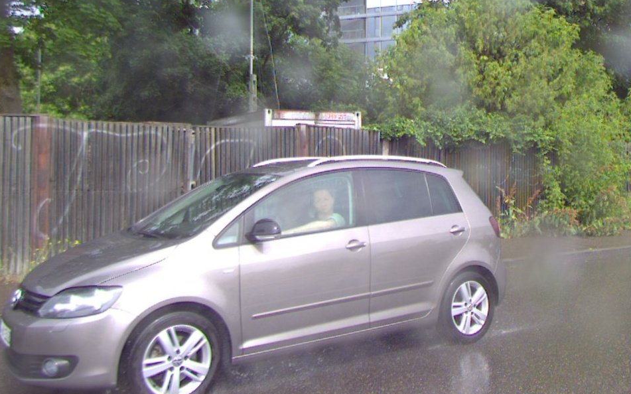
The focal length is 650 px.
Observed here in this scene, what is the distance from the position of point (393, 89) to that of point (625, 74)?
874 cm

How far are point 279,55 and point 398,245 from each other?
25.2 meters

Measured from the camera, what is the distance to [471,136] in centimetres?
1268

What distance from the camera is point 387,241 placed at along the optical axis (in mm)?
5175

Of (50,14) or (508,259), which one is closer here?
(508,259)

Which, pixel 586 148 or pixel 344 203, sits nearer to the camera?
pixel 344 203

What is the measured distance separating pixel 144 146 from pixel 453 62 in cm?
996

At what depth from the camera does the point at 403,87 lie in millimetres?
19464

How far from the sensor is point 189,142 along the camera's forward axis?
10137 millimetres

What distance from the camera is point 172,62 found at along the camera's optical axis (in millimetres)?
26632

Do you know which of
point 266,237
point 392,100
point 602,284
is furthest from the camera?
point 392,100

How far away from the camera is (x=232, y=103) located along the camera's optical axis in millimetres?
30237

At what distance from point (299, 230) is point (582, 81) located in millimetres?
14495

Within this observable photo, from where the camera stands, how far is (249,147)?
10644 mm

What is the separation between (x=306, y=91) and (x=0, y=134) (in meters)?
25.0

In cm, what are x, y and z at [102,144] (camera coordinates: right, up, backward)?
(-293, 71, -942)

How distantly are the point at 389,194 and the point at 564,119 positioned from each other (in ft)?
38.5

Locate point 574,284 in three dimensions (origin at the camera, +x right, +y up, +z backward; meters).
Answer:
(5.68, -1.83, -13.90)

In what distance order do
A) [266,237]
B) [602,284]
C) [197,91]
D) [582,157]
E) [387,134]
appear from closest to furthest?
1. [266,237]
2. [387,134]
3. [602,284]
4. [582,157]
5. [197,91]

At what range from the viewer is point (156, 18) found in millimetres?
28204

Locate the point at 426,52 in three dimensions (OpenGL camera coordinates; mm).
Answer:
(3015, 3771, -17249)

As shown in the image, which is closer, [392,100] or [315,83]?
[392,100]

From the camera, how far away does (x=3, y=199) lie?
8946 mm
